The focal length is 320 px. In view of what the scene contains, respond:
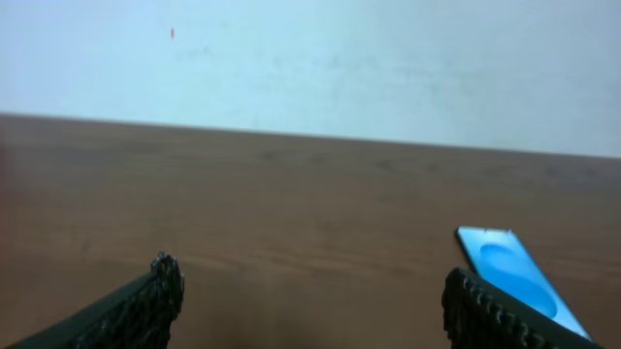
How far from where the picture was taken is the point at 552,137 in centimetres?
64.1

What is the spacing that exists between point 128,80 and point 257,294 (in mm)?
480

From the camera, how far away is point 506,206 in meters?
0.467

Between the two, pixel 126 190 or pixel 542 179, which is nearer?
pixel 126 190

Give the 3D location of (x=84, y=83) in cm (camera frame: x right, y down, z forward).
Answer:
(-41.2, -16.5, 56.4)

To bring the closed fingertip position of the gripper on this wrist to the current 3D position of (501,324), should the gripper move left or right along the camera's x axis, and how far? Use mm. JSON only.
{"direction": "right", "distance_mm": 43}

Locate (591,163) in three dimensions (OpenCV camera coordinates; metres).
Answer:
(0.572, -0.024, 0.640)

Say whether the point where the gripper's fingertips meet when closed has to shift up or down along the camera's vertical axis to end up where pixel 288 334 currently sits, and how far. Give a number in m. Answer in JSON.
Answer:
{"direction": "down", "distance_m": 0.100}

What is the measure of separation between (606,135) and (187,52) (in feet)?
2.749

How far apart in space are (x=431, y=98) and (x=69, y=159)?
0.612 m

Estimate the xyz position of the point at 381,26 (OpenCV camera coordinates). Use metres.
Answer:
(0.117, -0.251, 0.531)

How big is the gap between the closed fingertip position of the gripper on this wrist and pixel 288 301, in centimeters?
21.2

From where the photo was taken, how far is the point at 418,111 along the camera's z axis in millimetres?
606

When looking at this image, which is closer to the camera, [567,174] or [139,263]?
[139,263]

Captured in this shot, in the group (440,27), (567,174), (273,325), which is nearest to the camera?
(273,325)

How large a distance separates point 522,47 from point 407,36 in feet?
0.688

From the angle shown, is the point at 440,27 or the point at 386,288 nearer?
the point at 386,288

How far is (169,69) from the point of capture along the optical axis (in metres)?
0.556

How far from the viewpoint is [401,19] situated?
0.526 metres

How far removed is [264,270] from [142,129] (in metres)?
0.414

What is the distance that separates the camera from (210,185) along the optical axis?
1.447ft

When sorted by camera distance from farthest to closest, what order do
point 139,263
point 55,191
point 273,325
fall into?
point 55,191, point 139,263, point 273,325

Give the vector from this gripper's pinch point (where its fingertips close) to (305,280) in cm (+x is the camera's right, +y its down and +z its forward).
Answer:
(-0.7, 7.1, 21.6)

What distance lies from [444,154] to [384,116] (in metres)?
0.138

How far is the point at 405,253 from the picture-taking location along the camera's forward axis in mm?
358

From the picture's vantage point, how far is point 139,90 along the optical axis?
22.54 inches

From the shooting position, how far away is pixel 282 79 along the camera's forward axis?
0.570 meters
